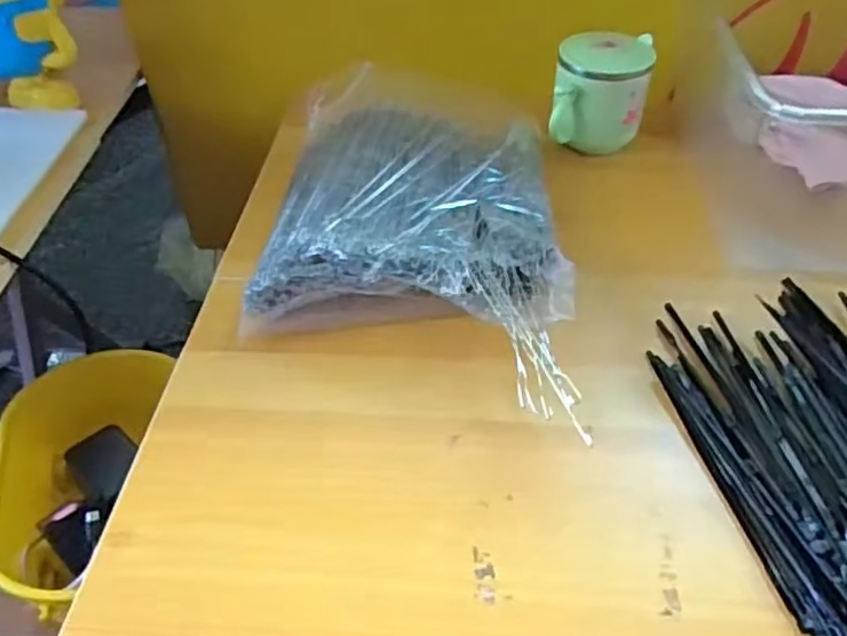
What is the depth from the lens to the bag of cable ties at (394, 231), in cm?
50.7
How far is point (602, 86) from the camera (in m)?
0.583
